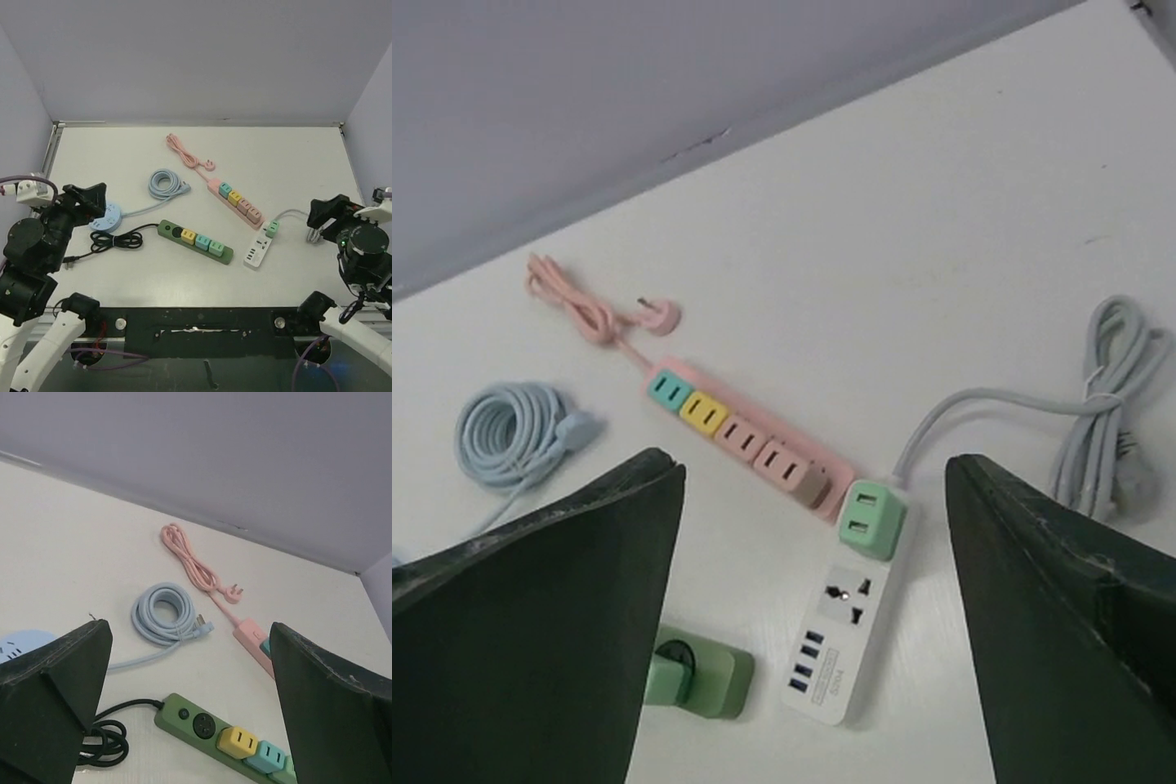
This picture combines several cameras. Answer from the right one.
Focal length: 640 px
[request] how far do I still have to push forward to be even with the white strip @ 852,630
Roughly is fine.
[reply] 7 centimeters.
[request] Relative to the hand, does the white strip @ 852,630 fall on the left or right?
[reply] Right.
